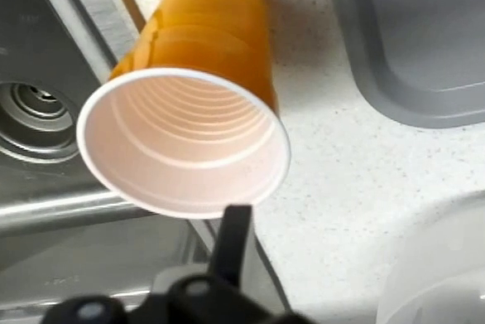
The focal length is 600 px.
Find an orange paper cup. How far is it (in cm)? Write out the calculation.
Location: (182, 133)
Edges: (138, 205), (268, 26)
Span in pixels = √((268 - 138)² + (205 - 26)²) = 221 px
True span ≈ 10.9 cm
Depth = focal length × true span / span in pixels = 600 × 10.9 / 221 = 29.6 cm
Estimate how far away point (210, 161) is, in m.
0.315
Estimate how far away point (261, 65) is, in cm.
27.2
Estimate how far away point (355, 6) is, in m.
0.328
